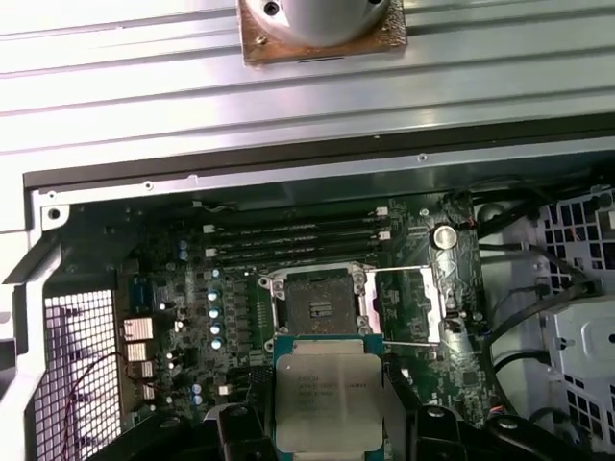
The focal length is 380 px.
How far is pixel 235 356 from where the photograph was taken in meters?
0.329

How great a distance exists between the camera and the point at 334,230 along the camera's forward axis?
334 millimetres

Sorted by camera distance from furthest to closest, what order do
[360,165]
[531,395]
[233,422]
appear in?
1. [531,395]
2. [360,165]
3. [233,422]

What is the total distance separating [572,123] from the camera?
0.614ft

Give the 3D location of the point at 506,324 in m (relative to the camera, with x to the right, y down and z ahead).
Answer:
(0.151, 0.067, 0.283)

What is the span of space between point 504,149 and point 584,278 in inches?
6.58

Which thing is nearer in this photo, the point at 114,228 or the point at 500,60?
the point at 114,228

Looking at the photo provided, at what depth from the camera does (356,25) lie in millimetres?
341

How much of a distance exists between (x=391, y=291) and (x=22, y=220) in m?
0.266

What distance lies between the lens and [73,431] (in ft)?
0.781

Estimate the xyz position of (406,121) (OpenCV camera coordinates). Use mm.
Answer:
(96, -107, 362)

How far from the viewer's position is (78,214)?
216 millimetres

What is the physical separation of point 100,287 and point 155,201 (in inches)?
3.21

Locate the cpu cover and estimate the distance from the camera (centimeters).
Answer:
[406,305], 33.1 centimeters

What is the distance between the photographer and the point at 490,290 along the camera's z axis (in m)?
0.343

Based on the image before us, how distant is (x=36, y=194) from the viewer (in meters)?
0.193

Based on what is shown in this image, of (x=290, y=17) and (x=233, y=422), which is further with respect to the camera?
(x=290, y=17)

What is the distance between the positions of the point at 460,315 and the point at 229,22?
34.9 cm
